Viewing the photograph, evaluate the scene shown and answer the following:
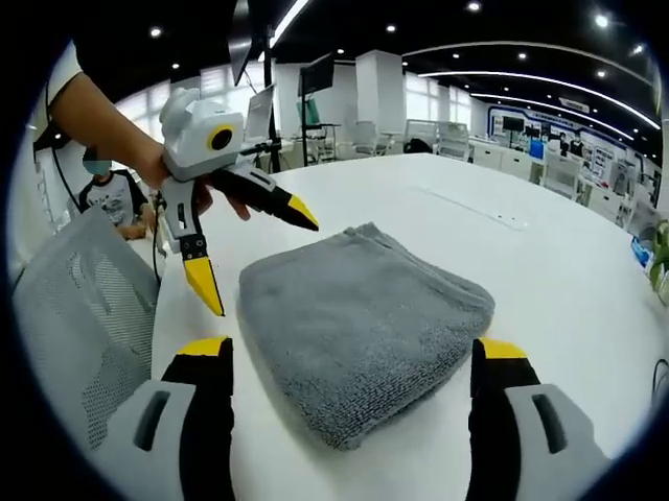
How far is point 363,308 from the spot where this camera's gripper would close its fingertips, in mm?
35

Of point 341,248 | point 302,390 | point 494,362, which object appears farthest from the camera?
point 341,248

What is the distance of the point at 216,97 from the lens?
3260 millimetres

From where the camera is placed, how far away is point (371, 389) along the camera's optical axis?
10.2 cm

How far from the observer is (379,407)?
3.66 inches

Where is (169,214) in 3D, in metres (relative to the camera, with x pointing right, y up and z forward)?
(-0.154, 0.026, 0.148)

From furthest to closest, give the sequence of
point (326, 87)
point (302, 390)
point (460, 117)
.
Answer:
point (460, 117)
point (326, 87)
point (302, 390)

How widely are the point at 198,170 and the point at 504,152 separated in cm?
285.3

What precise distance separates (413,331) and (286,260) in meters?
0.144

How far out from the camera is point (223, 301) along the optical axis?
8.73 inches

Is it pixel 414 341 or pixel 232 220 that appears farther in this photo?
pixel 232 220

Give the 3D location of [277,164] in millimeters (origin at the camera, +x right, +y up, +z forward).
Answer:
(-329, 388, 992)

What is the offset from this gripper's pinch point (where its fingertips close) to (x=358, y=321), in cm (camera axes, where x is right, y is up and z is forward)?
(-0.2, 0.0, 2.2)

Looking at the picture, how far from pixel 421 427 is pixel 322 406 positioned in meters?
0.075

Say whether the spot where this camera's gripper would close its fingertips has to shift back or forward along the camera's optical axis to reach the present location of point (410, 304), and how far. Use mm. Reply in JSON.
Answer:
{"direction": "forward", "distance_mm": 32}

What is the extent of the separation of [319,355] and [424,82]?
6.802 meters

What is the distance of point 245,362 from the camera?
0.514 ft

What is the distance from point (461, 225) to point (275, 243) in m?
0.312

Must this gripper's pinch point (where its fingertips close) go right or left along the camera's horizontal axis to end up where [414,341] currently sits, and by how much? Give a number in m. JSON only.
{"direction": "right", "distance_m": 0.033}

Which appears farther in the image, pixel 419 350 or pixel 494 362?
pixel 419 350

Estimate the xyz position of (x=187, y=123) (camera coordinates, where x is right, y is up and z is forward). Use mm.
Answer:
(-137, 105, 134)

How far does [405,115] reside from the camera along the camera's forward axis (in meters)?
4.207

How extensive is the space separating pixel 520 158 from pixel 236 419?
286.0cm

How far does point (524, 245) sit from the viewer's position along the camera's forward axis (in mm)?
283

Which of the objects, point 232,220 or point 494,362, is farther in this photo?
point 232,220

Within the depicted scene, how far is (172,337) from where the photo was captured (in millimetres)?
168

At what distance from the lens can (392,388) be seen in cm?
10.1
